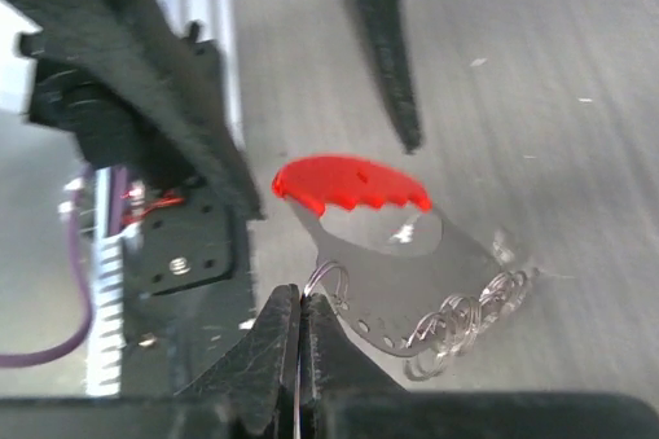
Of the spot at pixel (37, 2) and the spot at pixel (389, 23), the spot at pixel (37, 2) is higher.
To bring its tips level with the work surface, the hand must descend 17 cm.
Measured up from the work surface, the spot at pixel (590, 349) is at 0 cm.
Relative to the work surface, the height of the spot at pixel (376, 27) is 20 cm.
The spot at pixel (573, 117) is 0 cm above the work surface.
